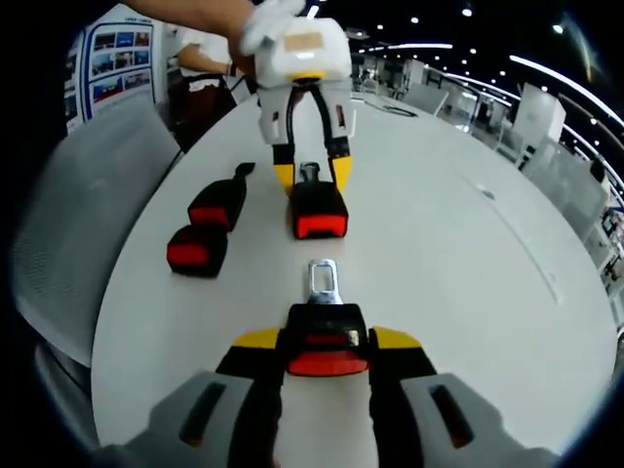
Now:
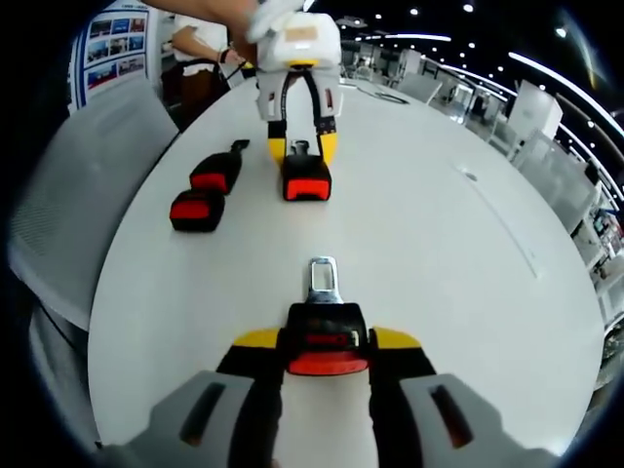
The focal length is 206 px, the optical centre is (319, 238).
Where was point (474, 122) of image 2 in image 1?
[480, 130]
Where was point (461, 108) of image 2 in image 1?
[466, 116]
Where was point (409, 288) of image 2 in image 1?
[433, 336]
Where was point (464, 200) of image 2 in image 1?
[485, 223]
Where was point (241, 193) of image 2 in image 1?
[245, 228]
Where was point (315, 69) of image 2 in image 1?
[323, 83]
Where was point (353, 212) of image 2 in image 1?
[371, 249]
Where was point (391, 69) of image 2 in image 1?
[396, 81]
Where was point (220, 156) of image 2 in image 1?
[222, 184]
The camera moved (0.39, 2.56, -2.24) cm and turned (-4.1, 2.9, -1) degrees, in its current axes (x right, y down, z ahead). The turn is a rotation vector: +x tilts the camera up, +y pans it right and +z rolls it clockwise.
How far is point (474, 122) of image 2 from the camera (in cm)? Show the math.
Match in image 1: (480, 130)
Lens distortion: too large to triangulate
Estimated depth ≈ 359.1 cm
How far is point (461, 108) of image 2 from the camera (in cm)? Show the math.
Match in image 1: (466, 116)
Lens distortion: too large to triangulate
Estimated depth ≈ 379.9 cm
